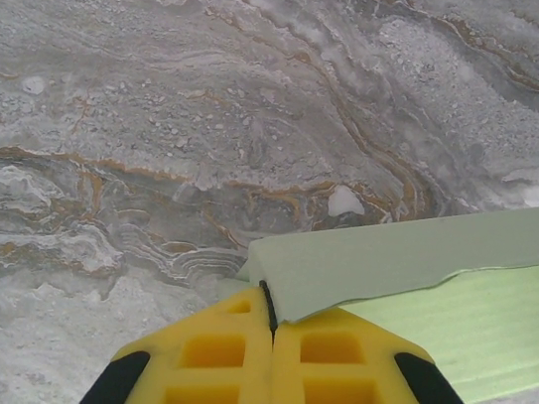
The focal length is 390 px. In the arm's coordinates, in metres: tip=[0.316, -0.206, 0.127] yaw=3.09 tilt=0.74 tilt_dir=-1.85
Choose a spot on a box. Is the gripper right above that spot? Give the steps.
Box: pixel (410, 260)
Going straight down, the gripper lands at: (225, 292)
Offset right in the image ≈ 0.032 m
Offset up in the image ≈ 0.012 m
Image right, in the arm's axes = (cos(yaw), sin(yaw)) = (cos(3.09), sin(3.09)) = (-0.999, 0.052)
Image up, in the arm's axes = (-sin(yaw), cos(yaw)) = (-0.052, -0.999)
Move = offset right * image right + offset up * image up = 0.032 * (-0.999, 0.052) + 0.012 * (-0.052, -0.999) = (-0.033, -0.010) m
Target = tip + move = (0.316, -0.206) + (-0.033, -0.010) = (0.283, -0.216) m
Distance to move = sqrt((-0.033)^2 + (-0.010)^2) = 0.034 m
Lined up (within 0.02 m)? 0.034 >= 0.02, so no
